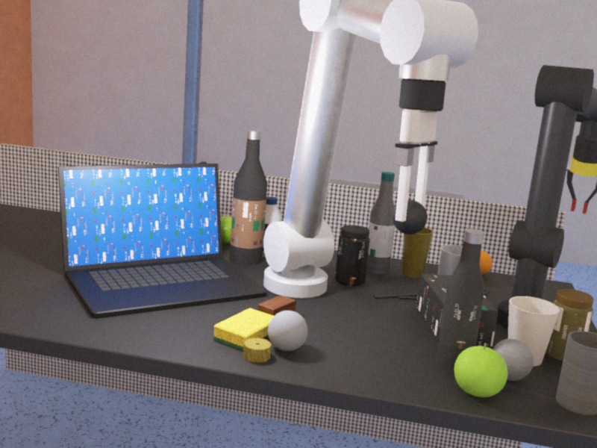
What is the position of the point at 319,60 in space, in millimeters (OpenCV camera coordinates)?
(39, -296, 1243)

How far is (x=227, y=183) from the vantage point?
203.3 centimetres

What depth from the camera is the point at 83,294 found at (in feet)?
4.191

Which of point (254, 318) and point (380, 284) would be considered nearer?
point (254, 318)

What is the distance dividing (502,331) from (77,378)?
1550mm

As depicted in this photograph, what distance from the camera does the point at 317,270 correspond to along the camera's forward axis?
4.758ft

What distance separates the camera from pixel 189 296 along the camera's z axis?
1314 mm

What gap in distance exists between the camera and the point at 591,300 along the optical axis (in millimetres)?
1161

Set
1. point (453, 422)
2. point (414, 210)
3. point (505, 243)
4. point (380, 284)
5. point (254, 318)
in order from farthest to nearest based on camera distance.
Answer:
point (505, 243) → point (380, 284) → point (254, 318) → point (414, 210) → point (453, 422)

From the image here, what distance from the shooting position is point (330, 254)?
4.605ft

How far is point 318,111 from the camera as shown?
1272mm

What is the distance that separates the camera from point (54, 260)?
4.849 ft

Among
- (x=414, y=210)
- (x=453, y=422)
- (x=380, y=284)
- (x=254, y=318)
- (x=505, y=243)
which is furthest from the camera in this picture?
(x=505, y=243)

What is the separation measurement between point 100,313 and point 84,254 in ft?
0.788

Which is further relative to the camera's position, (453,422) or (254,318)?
(254,318)

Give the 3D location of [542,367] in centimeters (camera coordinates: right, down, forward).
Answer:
(41.4, 24.4, 116.2)

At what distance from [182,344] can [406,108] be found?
52.8 centimetres

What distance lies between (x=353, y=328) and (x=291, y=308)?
0.396 feet

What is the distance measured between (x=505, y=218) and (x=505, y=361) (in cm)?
88.1

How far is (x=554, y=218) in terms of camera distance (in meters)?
1.262

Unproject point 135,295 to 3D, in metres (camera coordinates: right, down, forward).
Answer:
(-0.309, 0.135, 1.295)

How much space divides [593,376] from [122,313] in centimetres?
78.5

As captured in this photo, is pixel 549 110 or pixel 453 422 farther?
pixel 549 110
